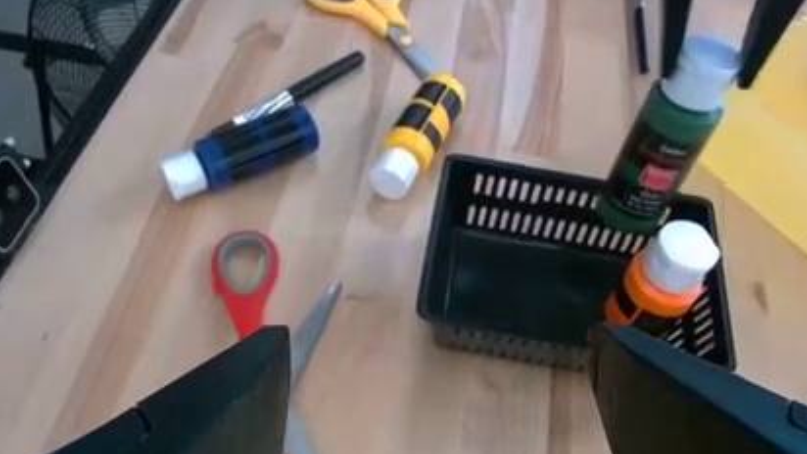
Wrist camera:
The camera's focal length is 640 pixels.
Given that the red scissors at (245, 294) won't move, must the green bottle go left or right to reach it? left
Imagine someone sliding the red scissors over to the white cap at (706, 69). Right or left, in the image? right
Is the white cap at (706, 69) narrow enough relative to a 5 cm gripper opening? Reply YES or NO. YES
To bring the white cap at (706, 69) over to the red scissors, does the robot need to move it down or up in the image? down
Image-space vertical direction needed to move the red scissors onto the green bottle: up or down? up
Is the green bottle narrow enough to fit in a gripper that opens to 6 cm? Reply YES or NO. YES
